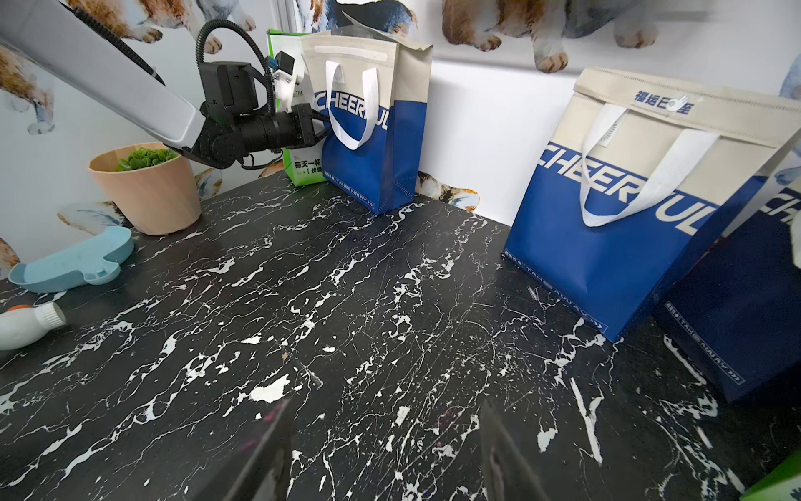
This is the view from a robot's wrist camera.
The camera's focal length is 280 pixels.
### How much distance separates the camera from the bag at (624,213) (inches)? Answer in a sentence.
Seen from the camera, the bag at (624,213) lies at a depth of 12.4 in.

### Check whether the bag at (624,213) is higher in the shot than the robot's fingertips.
Yes.

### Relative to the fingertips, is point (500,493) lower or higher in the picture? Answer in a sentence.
Point (500,493) is lower in the picture.

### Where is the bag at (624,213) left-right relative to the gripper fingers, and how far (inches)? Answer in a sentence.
The sideways correction needed to align the end effector with the bag at (624,213) is 10.3 in right.

